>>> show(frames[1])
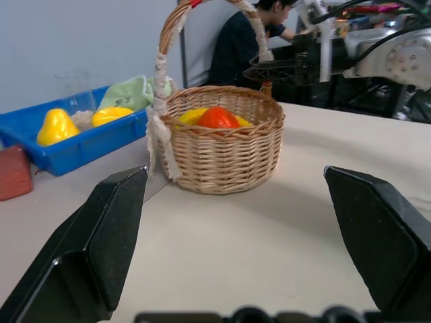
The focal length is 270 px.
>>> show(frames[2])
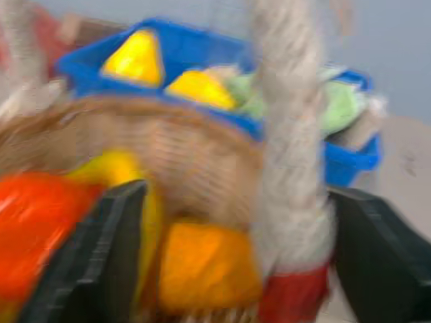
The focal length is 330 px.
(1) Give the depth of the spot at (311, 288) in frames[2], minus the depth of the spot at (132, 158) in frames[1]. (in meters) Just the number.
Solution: -0.399
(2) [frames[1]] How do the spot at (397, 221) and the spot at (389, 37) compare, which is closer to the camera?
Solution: spot at (397, 221)
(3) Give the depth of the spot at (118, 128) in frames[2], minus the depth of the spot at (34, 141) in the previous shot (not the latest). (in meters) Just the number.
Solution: -0.304
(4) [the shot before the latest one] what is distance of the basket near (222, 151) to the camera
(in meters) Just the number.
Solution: 0.333
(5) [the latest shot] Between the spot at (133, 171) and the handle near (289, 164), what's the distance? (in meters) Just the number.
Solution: 0.143
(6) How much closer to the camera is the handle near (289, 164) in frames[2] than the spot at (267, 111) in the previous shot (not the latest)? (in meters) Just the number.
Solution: 0.340
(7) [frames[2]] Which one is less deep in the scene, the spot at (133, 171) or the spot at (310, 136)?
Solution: spot at (310, 136)
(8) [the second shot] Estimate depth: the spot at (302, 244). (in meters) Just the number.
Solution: 0.090
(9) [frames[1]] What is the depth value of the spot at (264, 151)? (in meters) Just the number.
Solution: 0.357
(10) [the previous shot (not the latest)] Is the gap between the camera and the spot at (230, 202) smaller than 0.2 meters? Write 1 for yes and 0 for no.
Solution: 0
